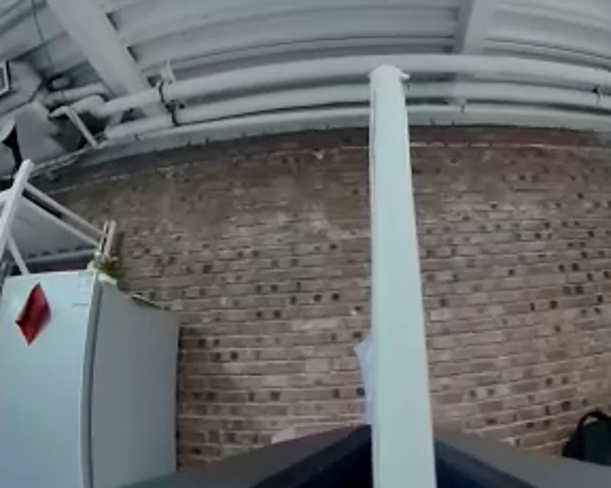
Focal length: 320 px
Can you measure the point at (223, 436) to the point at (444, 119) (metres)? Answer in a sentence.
Between the point at (223, 436) and the point at (444, 119), the distance is 1.97 metres.
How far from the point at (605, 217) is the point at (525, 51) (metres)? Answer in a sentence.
The vector from the point at (525, 51) to the point at (605, 217) has a length of 1.11 metres.
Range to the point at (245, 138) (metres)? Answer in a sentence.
The camera sees the point at (245, 138) at a depth of 1.92 metres.
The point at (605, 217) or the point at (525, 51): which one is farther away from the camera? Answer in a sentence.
Comparing the point at (605, 217) with the point at (525, 51), the object at greater depth is the point at (525, 51).
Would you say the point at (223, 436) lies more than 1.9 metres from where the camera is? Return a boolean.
False
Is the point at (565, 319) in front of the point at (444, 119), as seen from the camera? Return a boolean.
True
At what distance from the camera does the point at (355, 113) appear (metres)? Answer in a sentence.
From where the picture was taken, the point at (355, 113) is about 1.62 metres away.
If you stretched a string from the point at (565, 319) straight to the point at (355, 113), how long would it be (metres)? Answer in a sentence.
The distance from the point at (565, 319) to the point at (355, 113) is 1.48 metres.
